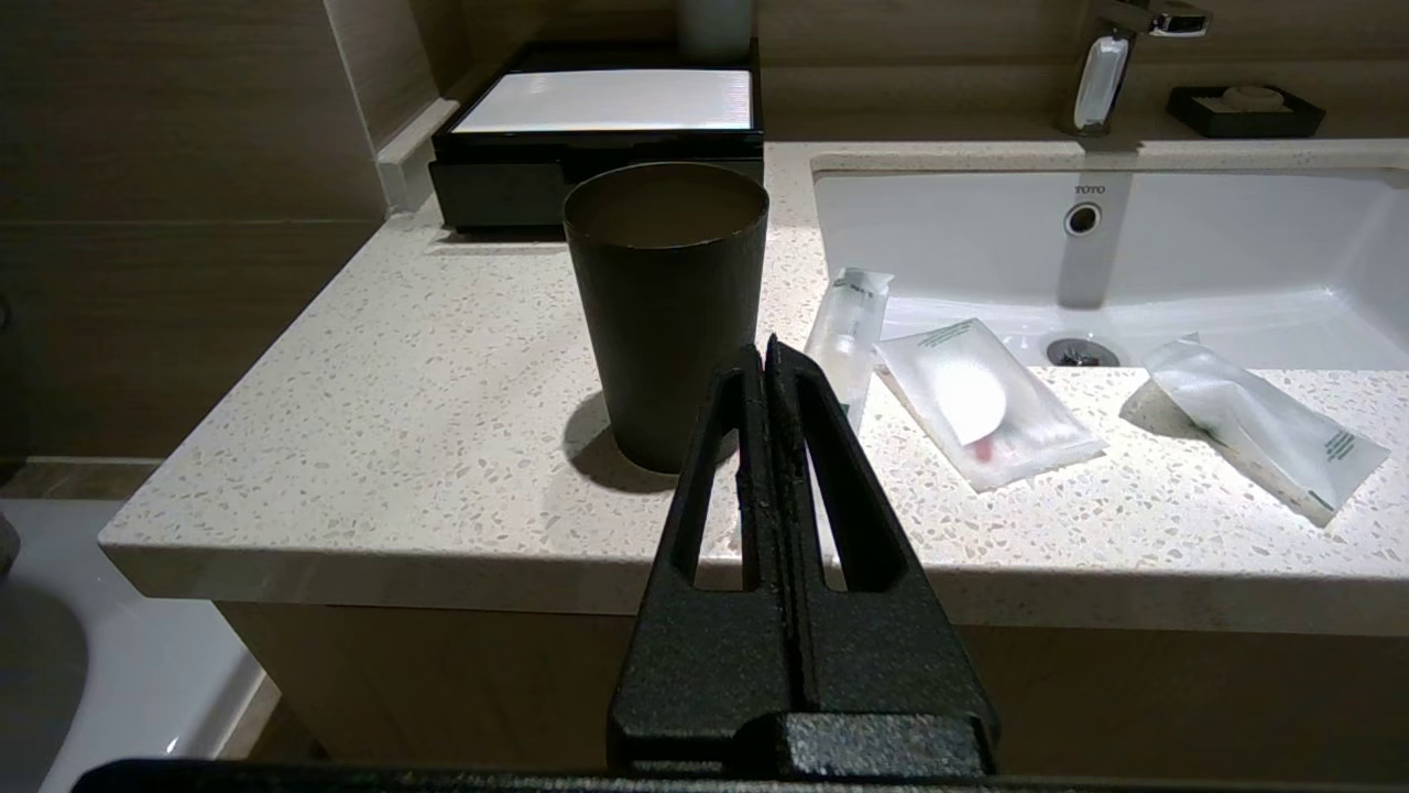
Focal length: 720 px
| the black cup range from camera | 26.3 cm |
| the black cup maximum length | 13.0 cm |
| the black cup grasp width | 6.9 cm |
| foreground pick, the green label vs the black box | the green label |
